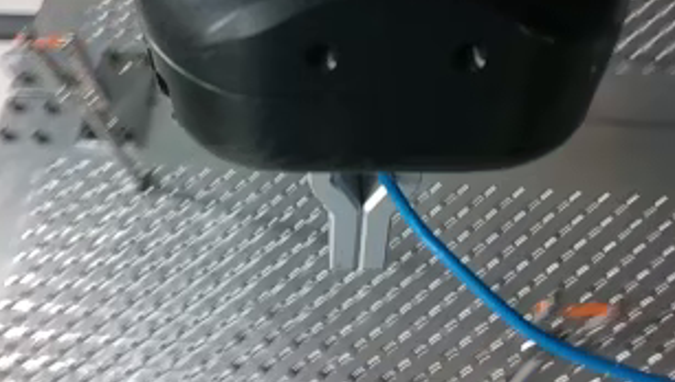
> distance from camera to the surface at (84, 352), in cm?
roughly 45.4 cm
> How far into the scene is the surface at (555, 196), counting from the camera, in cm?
roughly 50.3 cm
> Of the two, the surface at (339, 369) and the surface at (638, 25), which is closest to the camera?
the surface at (339, 369)
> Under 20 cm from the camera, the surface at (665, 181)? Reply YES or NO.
NO
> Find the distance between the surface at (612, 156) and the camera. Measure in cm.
roughly 51.9 cm
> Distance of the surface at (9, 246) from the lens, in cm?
roughly 49.5 cm
